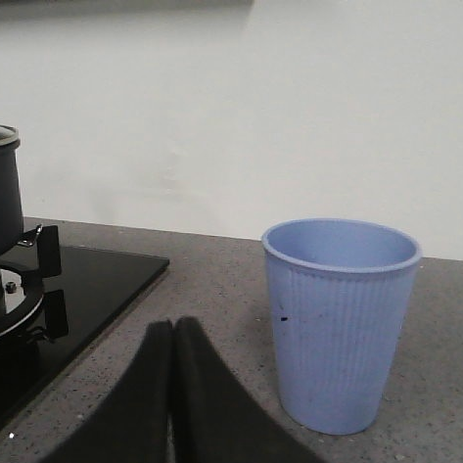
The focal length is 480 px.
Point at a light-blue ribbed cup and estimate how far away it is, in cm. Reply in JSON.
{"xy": [339, 274], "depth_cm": 22.7}
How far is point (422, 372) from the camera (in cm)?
32.6
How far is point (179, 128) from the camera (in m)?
0.581
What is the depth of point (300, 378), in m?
0.265
